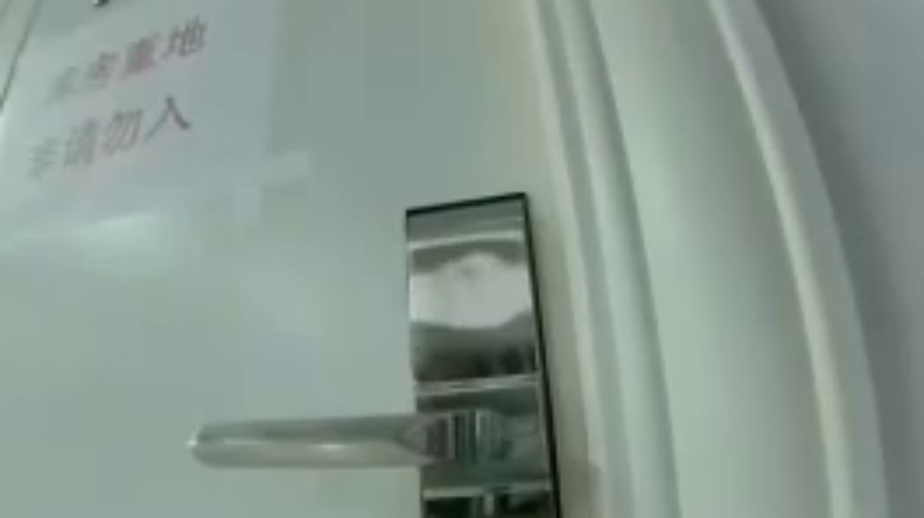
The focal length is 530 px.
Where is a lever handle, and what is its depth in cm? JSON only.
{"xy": [463, 435], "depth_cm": 25.1}
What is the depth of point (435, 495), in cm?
24.8
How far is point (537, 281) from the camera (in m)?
0.268
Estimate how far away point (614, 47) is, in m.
0.249
